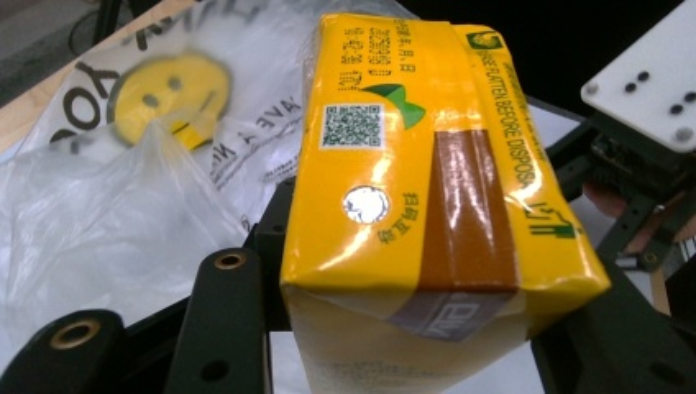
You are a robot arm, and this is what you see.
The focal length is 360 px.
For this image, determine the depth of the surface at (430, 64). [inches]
3.3 in
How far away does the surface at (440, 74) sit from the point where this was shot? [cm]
8.2 cm
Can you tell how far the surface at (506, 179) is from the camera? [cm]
6.7 cm
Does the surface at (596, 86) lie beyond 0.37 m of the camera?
no
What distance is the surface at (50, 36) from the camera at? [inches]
51.6 in
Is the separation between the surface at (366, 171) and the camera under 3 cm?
no
